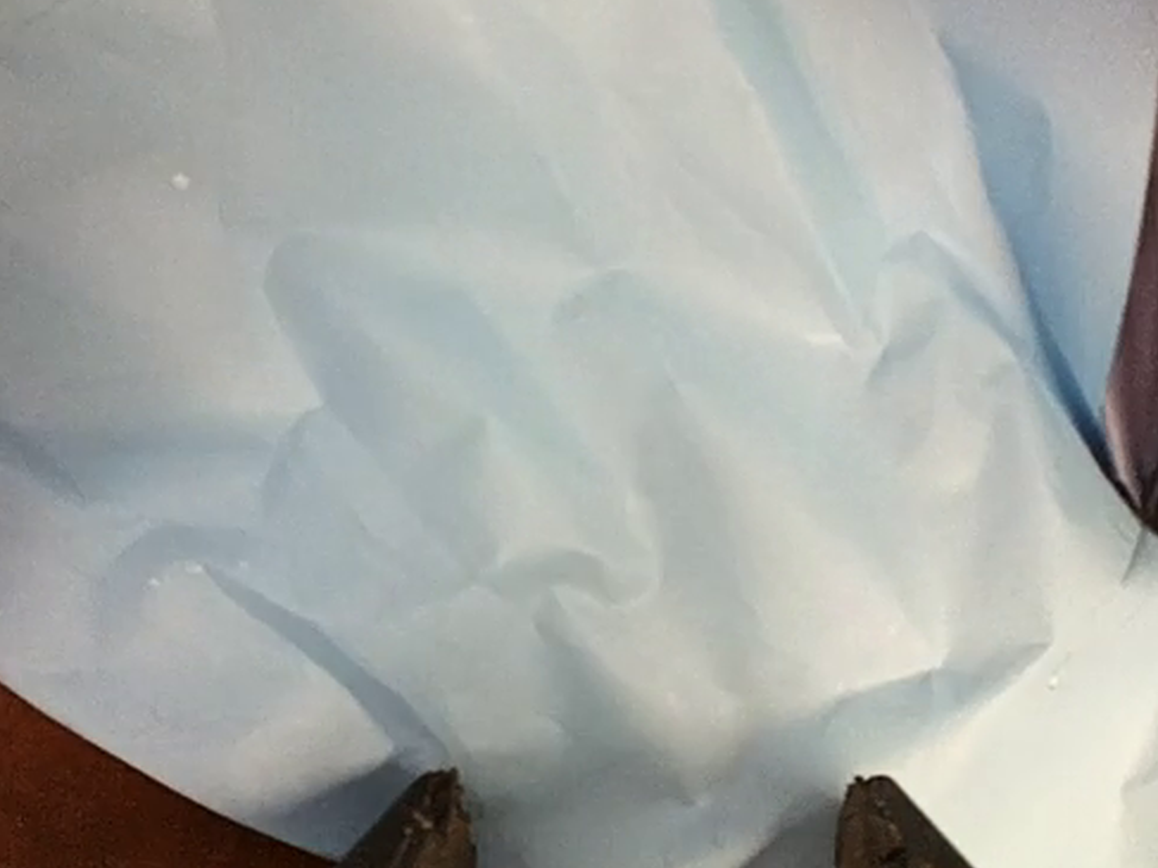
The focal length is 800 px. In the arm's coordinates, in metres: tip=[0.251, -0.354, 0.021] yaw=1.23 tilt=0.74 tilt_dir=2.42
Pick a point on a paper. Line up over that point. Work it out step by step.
Paper: at (460, 319)
Where the gripper would land: (637, 807)
Gap right in the picture ≈ -0.027 m
Gap up in the picture ≈ 0.065 m
Picture right, in the arm's axes = (cos(yaw), sin(yaw)) = (cos(1.23), sin(1.23)) = (0.334, 0.942)
Picture up, in the arm's axes = (-sin(yaw), cos(yaw)) = (-0.942, 0.334)
Move = gap right × picture right + gap up × picture up = -0.027 × (0.334, 0.942) + 0.065 × (-0.942, 0.334) = (-0.070, -0.004) m
Target = tip + move = (0.251, -0.354) + (-0.070, -0.004) = (0.181, -0.358) m
Distance to move = √((-0.070)² + (-0.004)²) = 0.070 m
Lined up before the move (within 0.02 m)? 0.070 ≥ 0.02, so no
